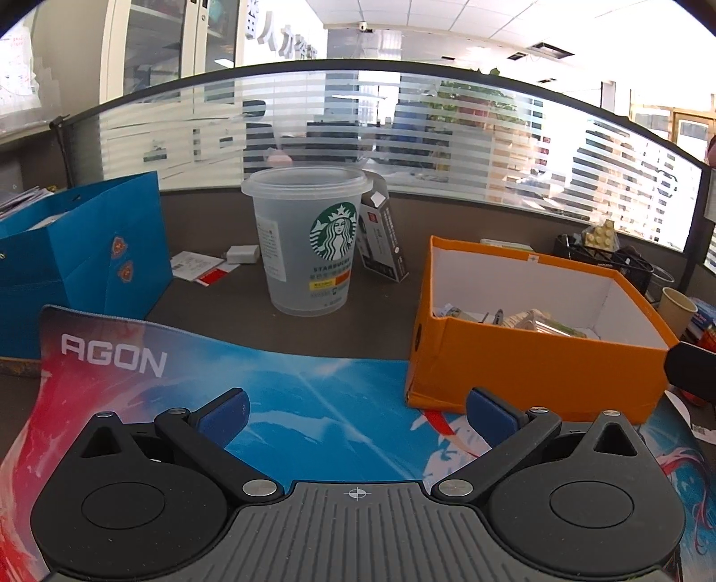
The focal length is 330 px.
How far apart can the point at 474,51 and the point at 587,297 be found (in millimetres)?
5101

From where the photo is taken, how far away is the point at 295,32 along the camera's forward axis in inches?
97.00

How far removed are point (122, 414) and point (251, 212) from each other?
0.412m

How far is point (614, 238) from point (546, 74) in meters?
5.290

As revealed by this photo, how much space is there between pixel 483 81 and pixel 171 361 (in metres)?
0.573

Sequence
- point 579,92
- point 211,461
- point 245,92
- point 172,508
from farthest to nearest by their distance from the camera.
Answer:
point 579,92
point 245,92
point 211,461
point 172,508

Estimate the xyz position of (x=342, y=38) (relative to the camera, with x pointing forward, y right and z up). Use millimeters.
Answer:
(3539, -236, 3809)

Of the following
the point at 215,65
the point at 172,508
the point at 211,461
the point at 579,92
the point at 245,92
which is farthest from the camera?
the point at 579,92

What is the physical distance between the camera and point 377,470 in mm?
245

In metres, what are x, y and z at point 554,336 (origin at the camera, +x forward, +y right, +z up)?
(0.232, 0.154, -0.021)

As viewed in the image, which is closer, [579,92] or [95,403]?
[95,403]

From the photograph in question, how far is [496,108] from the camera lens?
16.62 inches

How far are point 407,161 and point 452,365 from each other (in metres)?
0.360

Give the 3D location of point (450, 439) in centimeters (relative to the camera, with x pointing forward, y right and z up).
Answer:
(27.2, 8.0, -11.5)

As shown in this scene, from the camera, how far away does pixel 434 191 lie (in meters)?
0.509

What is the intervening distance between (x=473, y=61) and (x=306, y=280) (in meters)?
5.206

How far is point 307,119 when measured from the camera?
469 mm

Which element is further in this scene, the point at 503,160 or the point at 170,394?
the point at 503,160

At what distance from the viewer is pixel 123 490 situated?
0.154 feet

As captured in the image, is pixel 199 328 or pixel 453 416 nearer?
pixel 453 416

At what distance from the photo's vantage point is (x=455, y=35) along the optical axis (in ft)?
11.154

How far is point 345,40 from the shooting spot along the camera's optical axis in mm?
3563

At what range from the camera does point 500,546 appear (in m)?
0.040
